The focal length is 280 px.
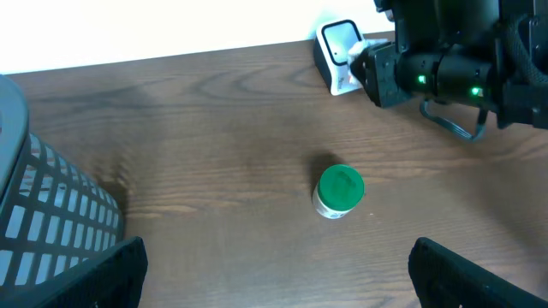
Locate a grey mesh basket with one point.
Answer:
[51,223]

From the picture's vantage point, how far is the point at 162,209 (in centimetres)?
47.6

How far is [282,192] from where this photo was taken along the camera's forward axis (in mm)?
490

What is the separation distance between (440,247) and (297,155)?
1.425ft

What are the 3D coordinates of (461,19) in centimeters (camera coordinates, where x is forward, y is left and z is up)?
(21.2, -14.2, 10.4)

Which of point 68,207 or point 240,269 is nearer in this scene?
point 68,207

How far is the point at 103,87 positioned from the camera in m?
0.578

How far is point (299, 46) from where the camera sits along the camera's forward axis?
0.624m

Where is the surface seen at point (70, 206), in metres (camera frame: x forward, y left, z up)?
(0.304, 0.226, -0.058)

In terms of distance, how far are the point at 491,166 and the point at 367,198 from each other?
0.248 metres

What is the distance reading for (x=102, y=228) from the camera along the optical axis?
0.371 metres

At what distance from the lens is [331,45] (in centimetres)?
52.6

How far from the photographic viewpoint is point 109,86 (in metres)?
0.580

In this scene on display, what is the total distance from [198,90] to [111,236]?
12.48 inches

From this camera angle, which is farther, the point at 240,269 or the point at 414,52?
the point at 240,269

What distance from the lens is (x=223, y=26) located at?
57.2 cm

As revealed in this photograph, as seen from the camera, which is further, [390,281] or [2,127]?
[390,281]

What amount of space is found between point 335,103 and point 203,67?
0.292 meters
